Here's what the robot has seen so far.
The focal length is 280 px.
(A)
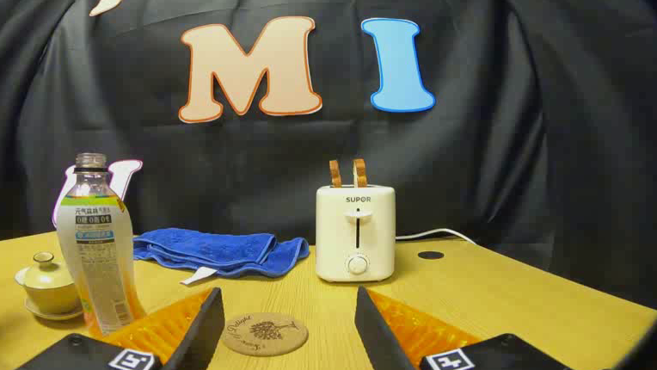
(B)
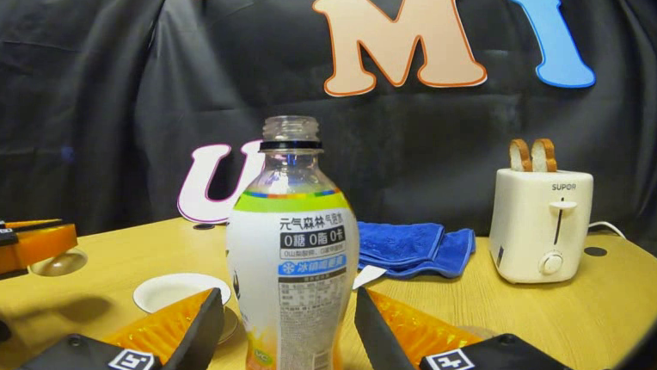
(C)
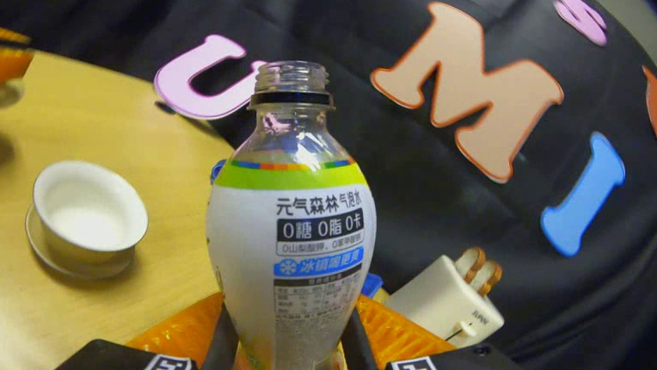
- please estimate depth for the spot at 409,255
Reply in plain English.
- Close to 0.625 m.
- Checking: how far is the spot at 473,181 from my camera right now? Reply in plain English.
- 0.569 m.
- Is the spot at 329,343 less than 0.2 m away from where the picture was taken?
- Yes
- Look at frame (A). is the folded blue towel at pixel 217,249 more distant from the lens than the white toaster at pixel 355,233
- Yes
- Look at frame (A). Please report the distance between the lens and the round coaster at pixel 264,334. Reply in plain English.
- Looks like 0.272 m.
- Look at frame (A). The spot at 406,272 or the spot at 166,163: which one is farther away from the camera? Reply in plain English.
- My answer is the spot at 166,163.
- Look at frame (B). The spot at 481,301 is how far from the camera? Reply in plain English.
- I'd estimate 0.299 m.
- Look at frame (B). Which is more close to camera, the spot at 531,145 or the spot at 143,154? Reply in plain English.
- Should be the spot at 531,145.
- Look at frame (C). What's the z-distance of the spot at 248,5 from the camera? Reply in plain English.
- 0.714 m from the camera.
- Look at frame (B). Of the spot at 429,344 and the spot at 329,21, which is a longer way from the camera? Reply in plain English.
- The spot at 329,21 is the farther one.
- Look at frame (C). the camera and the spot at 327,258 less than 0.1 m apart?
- Yes
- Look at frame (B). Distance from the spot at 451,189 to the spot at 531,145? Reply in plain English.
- Close to 0.231 m.
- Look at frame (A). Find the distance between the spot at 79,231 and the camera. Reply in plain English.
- 0.142 m from the camera.
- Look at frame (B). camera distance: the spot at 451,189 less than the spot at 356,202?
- Yes
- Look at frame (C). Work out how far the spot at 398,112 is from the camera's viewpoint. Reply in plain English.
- About 0.612 m.
